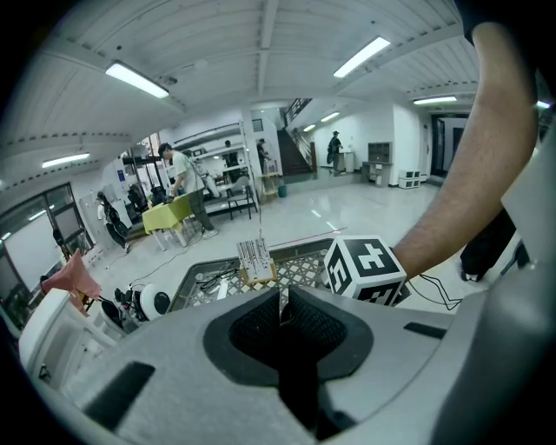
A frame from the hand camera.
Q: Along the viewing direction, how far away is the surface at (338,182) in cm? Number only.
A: 370
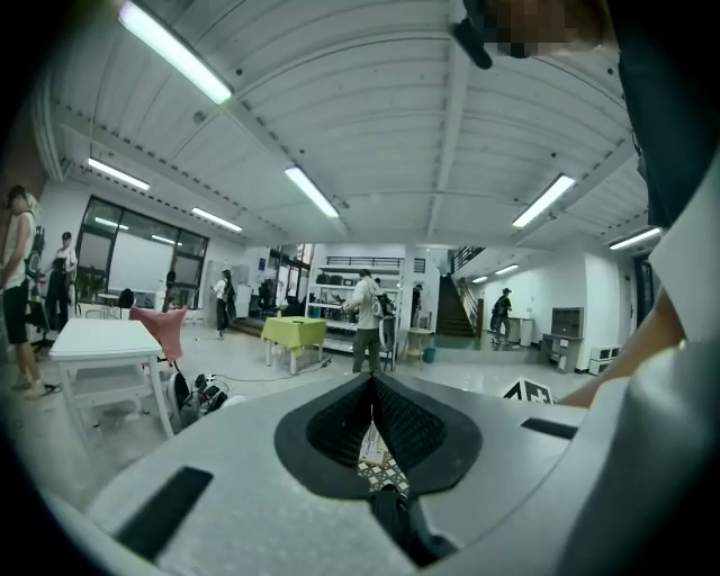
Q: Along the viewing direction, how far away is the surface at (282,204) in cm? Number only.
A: 289
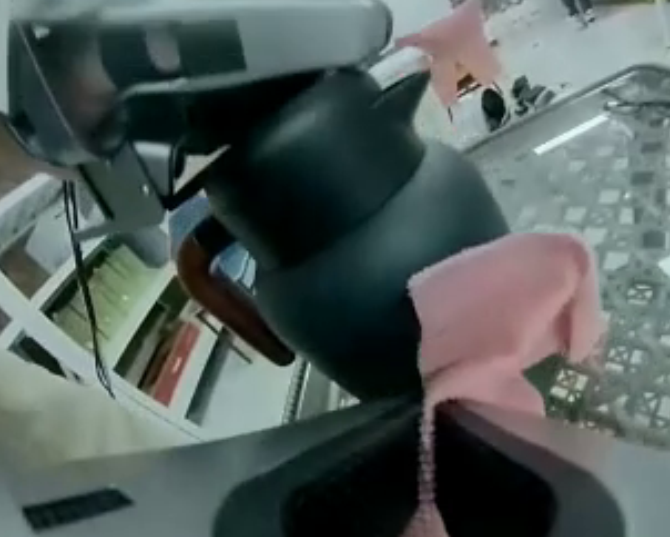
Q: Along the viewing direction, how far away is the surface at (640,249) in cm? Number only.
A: 21
